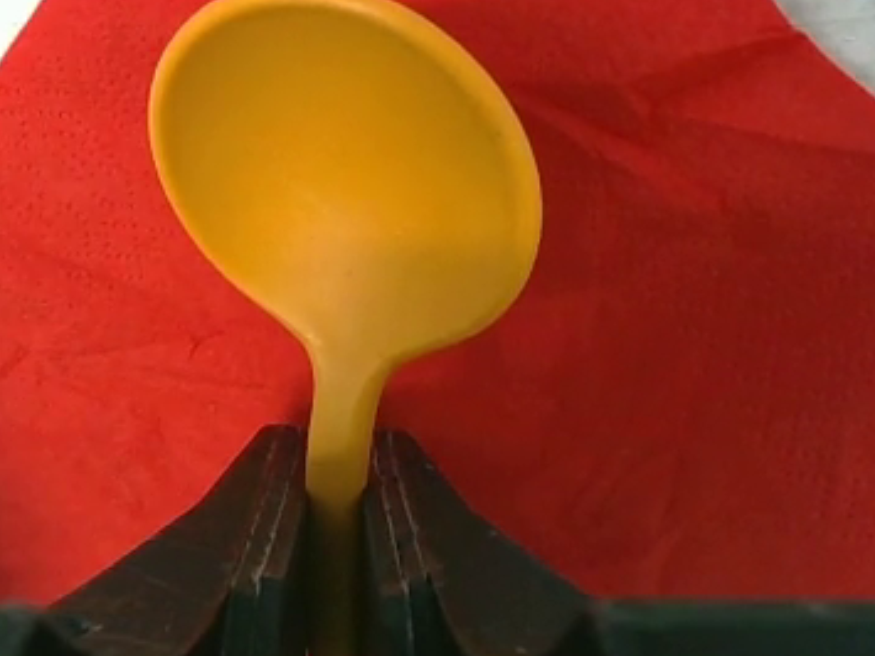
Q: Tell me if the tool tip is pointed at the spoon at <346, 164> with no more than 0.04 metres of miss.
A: nope
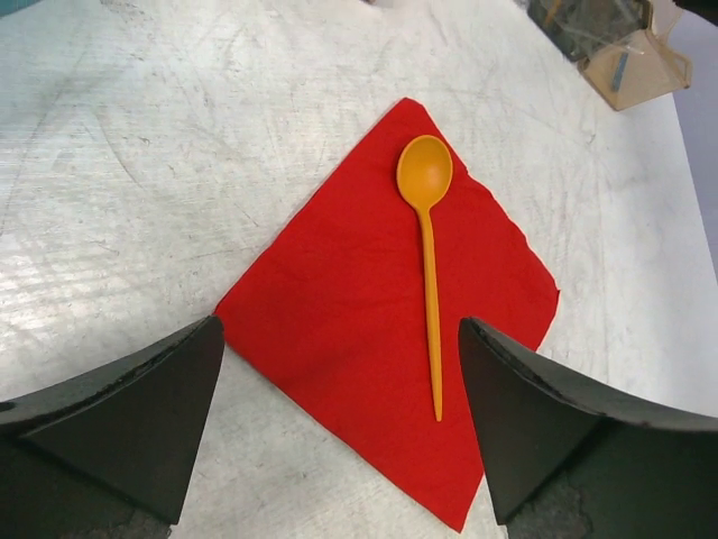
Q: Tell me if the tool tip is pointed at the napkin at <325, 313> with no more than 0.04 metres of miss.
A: nope
